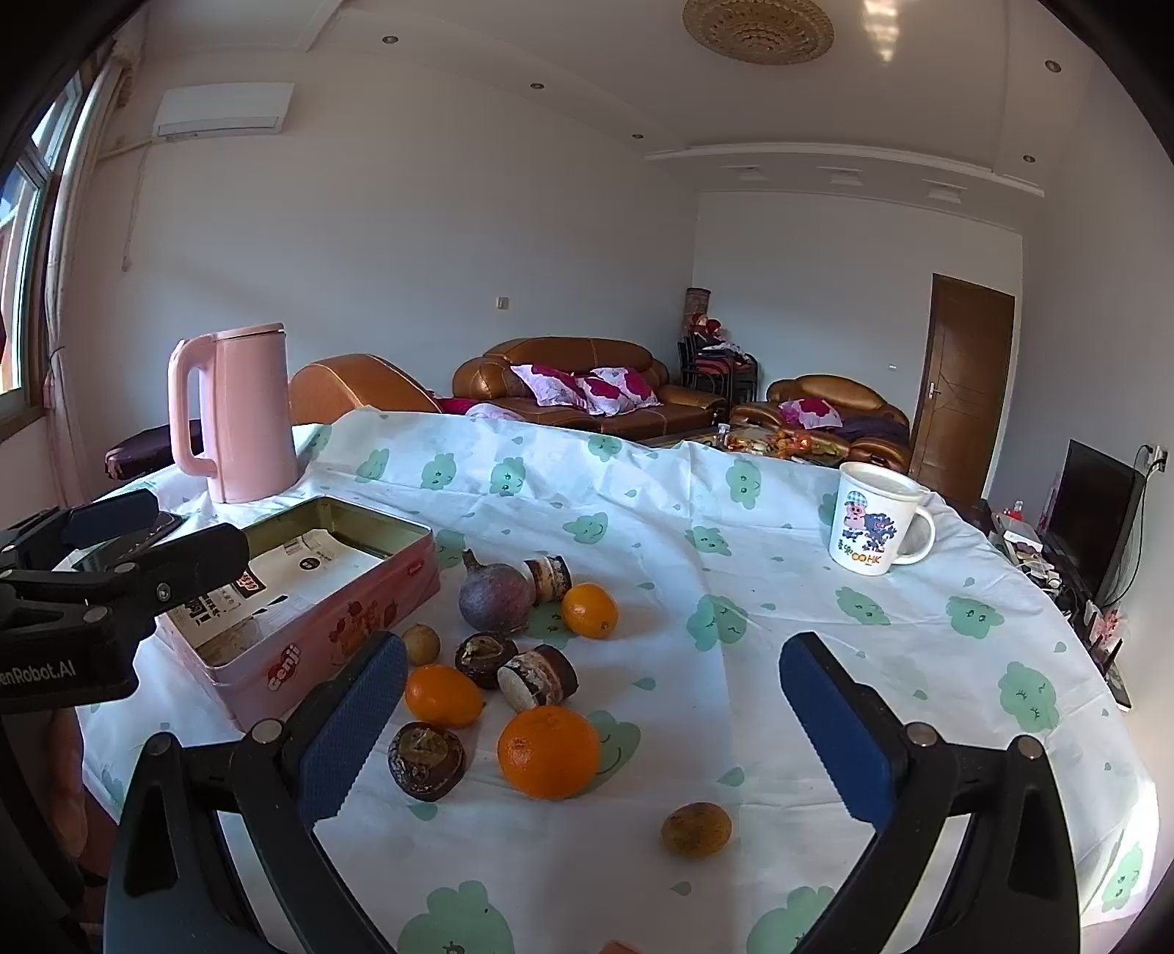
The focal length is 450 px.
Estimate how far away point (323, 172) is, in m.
1.65
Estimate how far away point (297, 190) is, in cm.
158.7
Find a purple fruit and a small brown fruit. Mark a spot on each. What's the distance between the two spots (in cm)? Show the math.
Purple fruit: pixel (495, 601), depth: about 27.1 cm
Small brown fruit: pixel (698, 829), depth: about 14.7 cm
Offset in the image plane: about 12.8 cm
Depth offset = 27.1 - 14.7 = 12.4 cm
Total distance = sqrt(offset in the image plane^2 + depth offset^2) = sqrt(12.8^2 + 12.4^2) = 17.8 cm
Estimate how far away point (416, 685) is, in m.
0.20
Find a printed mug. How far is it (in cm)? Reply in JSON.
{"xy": [878, 501], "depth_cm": 37.1}
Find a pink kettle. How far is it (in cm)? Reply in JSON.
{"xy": [246, 461], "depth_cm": 42.9}
